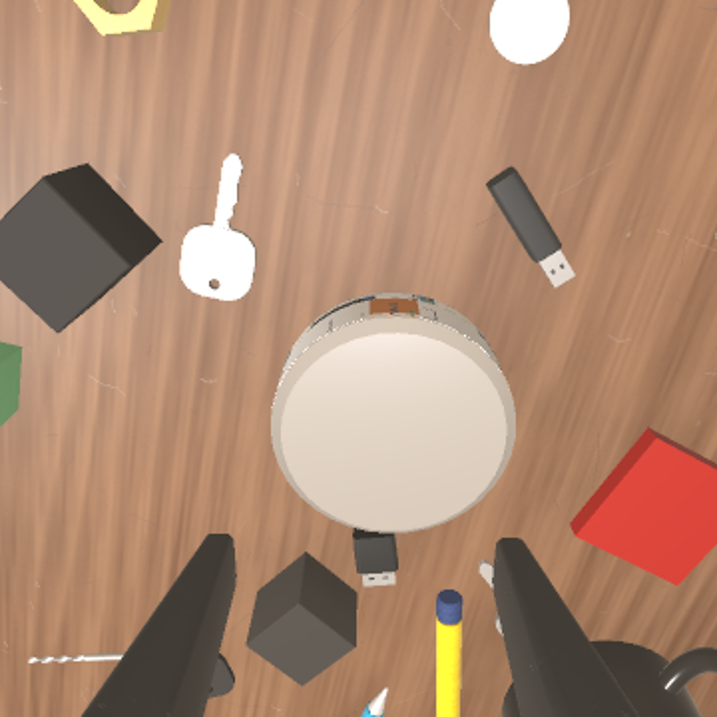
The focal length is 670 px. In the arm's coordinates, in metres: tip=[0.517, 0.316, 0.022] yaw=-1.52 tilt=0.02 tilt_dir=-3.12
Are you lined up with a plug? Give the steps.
Plug: at (375, 556)
Spot straight below the gripper: (366, 422)
Gap right in the picture ≈ 0.004 m
Gap up in the picture ≈ -0.076 m
Picture right, in the arm's axes = (cos(yaw), sin(yaw)) = (cos(-1.52), sin(-1.52)) = (0.051, -0.999)
Picture up, in the arm's axes = (-sin(yaw), cos(yaw)) = (0.999, 0.051)
Move = gap right × picture right + gap up × picture up = 0.004 × (0.051, -0.999) + (-0.076) × (0.999, 0.051) = (-0.076, -0.008) m
New position = tip + move = (0.517, 0.316) + (-0.076, -0.008) = (0.441, 0.308) m
Length of the move = √((-0.076)² + (-0.008)²) = 0.076 m
Lined up (within 0.02 m)? 0.076 ≥ 0.02, so no
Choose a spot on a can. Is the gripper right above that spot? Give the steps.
Can: at (393, 415)
Spot straight below the gripper: (366, 422)
Gap right in the picture ≈ 0.009 m
Gap up in the picture ≈ 0.003 m
Picture right, in the arm's axes = (cos(yaw), sin(yaw)) = (cos(-1.52), sin(-1.52)) = (0.051, -0.999)
Picture up, in the arm's axes = (-sin(yaw), cos(yaw)) = (0.999, 0.051)
Move = gap right × picture right + gap up × picture up = 0.009 × (0.051, -0.999) + 0.003 × (0.999, 0.051) = (0.003, -0.009) m
New position = tip + move = (0.517, 0.316) + (0.003, -0.009) = (0.520, 0.307) m
Length of the move = √(0.003² + (-0.009)²) = 0.009 m
Lined up (within 0.02 m)? 0.009 < 0.02, so yes
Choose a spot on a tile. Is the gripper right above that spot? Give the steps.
Tile: at (664, 506)
Spot straight below the gripper: (366, 422)
Gap right in the picture ≈ 0.121 m
Gap up in the picture ≈ -0.051 m
Picture right, in the arm's axes = (cos(yaw), sin(yaw)) = (cos(-1.52), sin(-1.52)) = (0.051, -0.999)
Picture up, in the arm's axes = (-sin(yaw), cos(yaw)) = (0.999, 0.051)
Move = gap right × picture right + gap up × picture up = 0.121 × (0.051, -0.999) + (-0.051) × (0.999, 0.051) = (-0.045, -0.123) m
New position = tip + move = (0.517, 0.316) + (-0.045, -0.123) = (0.472, 0.193) m
Length of the move = √((-0.045)² + (-0.123)²) = 0.131 m
Lined up (within 0.02 m)? 0.131 ≥ 0.02, so no
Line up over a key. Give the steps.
Key: at (220, 245)
Spot straight below the gripper: (366, 422)
Gap right in the picture ≈ -0.051 m
Gap up in the picture ≈ 0.053 m
Picture right, in the arm's axes = (cos(yaw), sin(yaw)) = (cos(-1.52), sin(-1.52)) = (0.051, -0.999)
Picture up, in the arm's axes = (-sin(yaw), cos(yaw)) = (0.999, 0.051)
Move = gap right × picture right + gap up × picture up = -0.051 × (0.051, -0.999) + 0.053 × (0.999, 0.051) = (0.050, 0.054) m
New position = tip + move = (0.517, 0.316) + (0.050, 0.054) = (0.567, 0.370) m
Length of the move = √(0.050² + 0.054²) = 0.074 m
Lined up before moving (within 0.02 m)? 0.074 ≥ 0.02, so no
